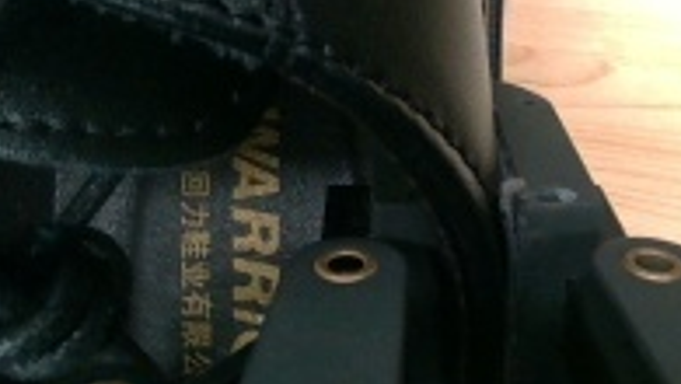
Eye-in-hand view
Operator: Along the viewing direction, how far away is the surface at (x=602, y=172)? Tell me briefly.
Robot: 0.331 meters from the camera.
Operator: Hey, which is nearer the camera, the surface at (x=616, y=382) or the surface at (x=623, y=36)? Tell me briefly.
Robot: The closer one is the surface at (x=616, y=382).
Operator: Can you estimate how far the surface at (x=602, y=172) is from the surface at (x=452, y=169)? Tell me briefly.
Robot: It comes to 0.270 meters.
Operator: Straight-line distance, the surface at (x=623, y=36) to the surface at (x=116, y=134)? Tell me briefly.
Robot: Somewhere around 0.286 meters.
Operator: For the surface at (x=434, y=134) and the surface at (x=672, y=54), whose distance to the camera is larger? Tell me briefly.
Robot: I'd go with the surface at (x=672, y=54).
